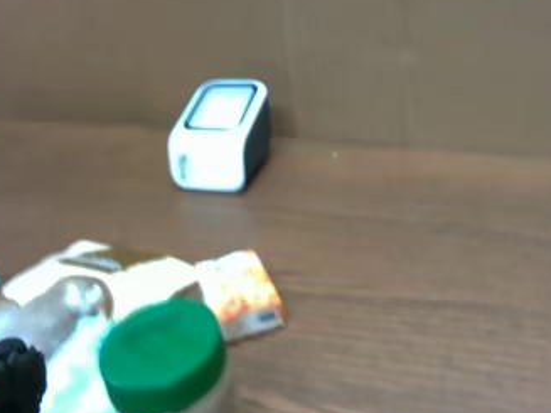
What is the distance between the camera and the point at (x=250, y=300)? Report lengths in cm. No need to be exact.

Estimated at 41cm.

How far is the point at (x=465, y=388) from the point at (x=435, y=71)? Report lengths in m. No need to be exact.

It comes to 0.37m.

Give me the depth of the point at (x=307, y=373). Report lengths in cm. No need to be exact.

Its depth is about 38cm.

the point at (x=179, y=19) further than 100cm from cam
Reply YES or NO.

NO

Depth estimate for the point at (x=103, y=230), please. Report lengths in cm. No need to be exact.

58cm from the camera.

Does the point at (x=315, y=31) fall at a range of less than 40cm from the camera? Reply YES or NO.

NO

